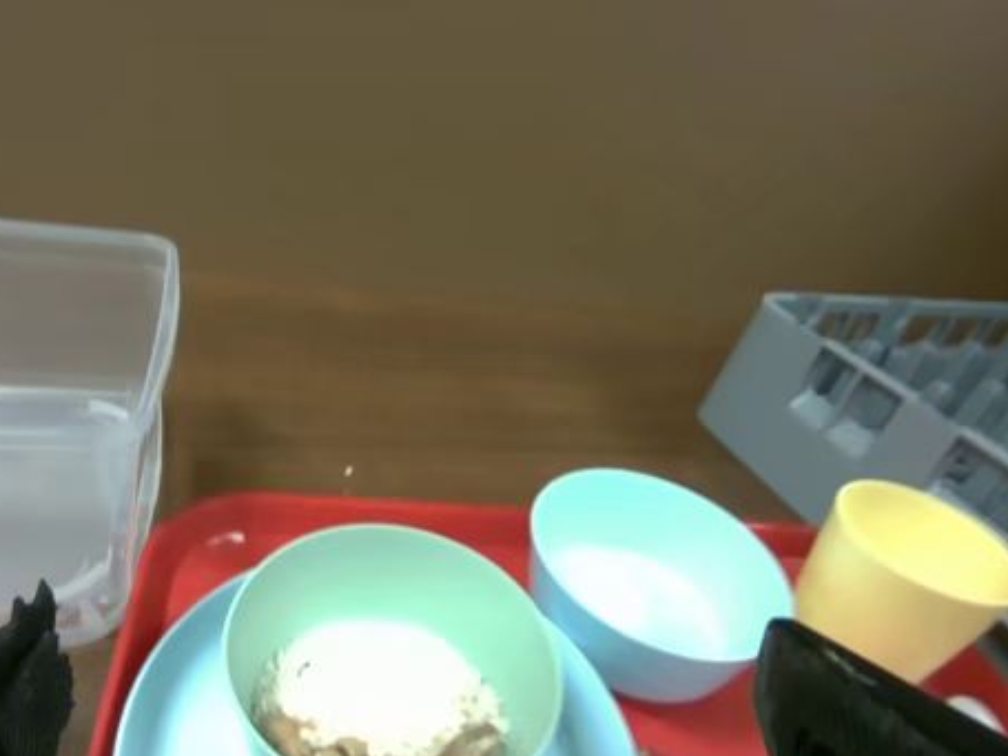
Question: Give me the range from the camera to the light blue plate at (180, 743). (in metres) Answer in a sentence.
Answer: The light blue plate at (180, 743) lies at roughly 0.258 metres from the camera.

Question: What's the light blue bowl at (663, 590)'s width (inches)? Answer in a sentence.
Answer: For the light blue bowl at (663, 590), the width is 4.6 inches.

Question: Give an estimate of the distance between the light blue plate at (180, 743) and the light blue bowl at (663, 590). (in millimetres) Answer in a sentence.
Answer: The vector from the light blue plate at (180, 743) to the light blue bowl at (663, 590) has a length of 242 millimetres.

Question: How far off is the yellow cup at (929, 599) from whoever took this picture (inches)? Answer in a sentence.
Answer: The z-distance from the camera to the yellow cup at (929, 599) is 11.1 inches.

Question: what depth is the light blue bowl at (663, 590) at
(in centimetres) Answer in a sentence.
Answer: From where the picture was taken, the light blue bowl at (663, 590) is about 36.9 centimetres away.

